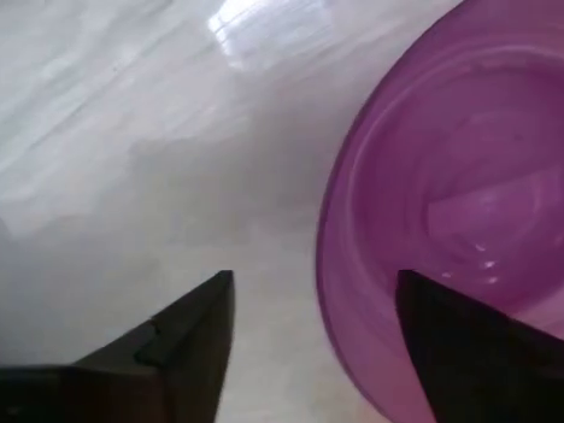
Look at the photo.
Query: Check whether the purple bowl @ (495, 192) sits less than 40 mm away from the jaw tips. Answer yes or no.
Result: no
